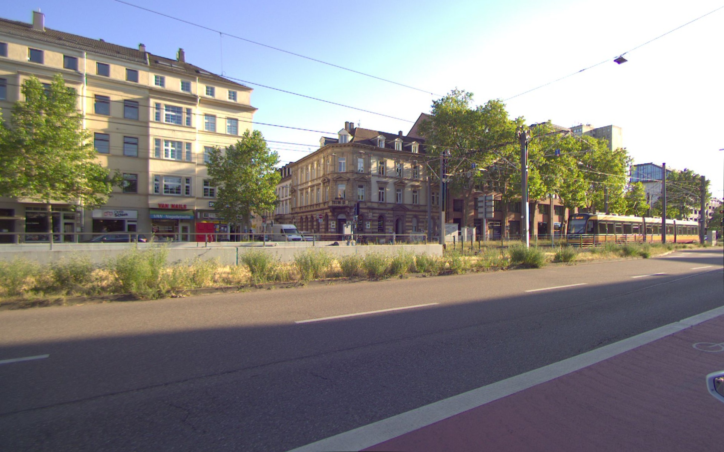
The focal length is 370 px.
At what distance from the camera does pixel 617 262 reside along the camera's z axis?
16518 millimetres

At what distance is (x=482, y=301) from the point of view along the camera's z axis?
24.6 feet

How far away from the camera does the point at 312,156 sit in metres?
58.1

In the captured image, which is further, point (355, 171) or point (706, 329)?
point (355, 171)

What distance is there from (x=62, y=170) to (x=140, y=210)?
1099cm

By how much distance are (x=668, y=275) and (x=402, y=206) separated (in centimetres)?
4396

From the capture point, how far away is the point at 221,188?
35692 millimetres

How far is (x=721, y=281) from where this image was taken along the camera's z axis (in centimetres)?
1118

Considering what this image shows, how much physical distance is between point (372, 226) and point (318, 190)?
10.1 metres

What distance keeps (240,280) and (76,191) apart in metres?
33.1

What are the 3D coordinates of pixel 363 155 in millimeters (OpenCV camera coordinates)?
(-209, -9897, 52243)

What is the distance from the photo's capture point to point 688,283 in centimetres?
1052

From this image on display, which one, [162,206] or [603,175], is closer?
[162,206]

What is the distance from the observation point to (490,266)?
1307cm

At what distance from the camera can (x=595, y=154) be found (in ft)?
199

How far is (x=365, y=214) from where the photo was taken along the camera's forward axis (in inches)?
2060

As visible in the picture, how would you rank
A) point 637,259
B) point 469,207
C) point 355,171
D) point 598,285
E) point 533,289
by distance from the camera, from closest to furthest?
point 533,289 → point 598,285 → point 637,259 → point 355,171 → point 469,207

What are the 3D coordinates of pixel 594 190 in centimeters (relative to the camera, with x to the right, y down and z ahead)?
(3230, -515, 5211)

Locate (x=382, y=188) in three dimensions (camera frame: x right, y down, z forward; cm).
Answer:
(265, -573, 5438)

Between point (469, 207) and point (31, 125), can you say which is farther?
point (469, 207)

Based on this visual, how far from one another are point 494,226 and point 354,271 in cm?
6326

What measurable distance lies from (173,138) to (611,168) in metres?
63.1

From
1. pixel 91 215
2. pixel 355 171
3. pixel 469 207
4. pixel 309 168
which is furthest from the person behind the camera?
pixel 469 207
